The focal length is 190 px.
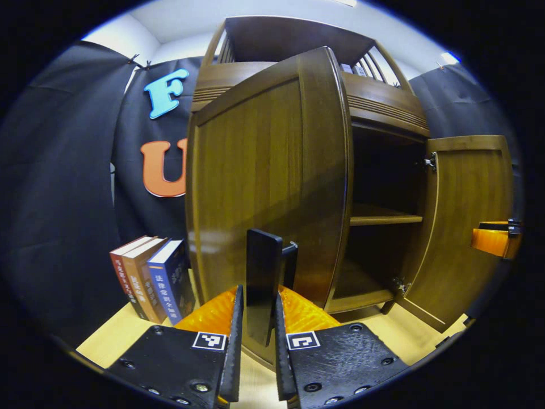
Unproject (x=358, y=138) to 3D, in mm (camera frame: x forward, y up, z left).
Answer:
(394, 186, -219)

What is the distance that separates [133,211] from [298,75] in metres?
0.88

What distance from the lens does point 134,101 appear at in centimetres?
57.3

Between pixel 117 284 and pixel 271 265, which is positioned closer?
pixel 271 265

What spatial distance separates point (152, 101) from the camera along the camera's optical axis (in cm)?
61.3

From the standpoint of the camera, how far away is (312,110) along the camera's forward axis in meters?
0.13

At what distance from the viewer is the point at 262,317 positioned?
4.48 inches

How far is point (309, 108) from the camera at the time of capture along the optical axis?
0.422ft

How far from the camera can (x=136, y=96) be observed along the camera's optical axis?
0.57 m

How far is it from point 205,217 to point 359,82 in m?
0.46

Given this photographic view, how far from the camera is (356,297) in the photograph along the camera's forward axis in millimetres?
406

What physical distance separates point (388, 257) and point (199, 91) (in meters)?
0.70

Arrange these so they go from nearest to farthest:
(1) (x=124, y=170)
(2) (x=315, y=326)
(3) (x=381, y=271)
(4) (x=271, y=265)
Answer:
1. (2) (x=315, y=326)
2. (4) (x=271, y=265)
3. (3) (x=381, y=271)
4. (1) (x=124, y=170)

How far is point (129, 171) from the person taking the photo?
0.62m

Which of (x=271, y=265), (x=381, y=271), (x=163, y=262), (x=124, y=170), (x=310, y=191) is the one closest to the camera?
(x=271, y=265)

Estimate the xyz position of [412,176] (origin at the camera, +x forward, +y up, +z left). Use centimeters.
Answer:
(37.6, 8.6, -37.8)

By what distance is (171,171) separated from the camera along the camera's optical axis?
677 millimetres

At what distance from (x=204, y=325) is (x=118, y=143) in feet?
3.06

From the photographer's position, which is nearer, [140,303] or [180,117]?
[140,303]

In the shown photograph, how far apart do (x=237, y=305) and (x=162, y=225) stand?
0.77 metres

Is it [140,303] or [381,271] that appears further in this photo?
[381,271]

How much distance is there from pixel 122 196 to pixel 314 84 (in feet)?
2.94

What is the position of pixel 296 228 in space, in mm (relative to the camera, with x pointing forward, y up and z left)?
(150, -22, -20)
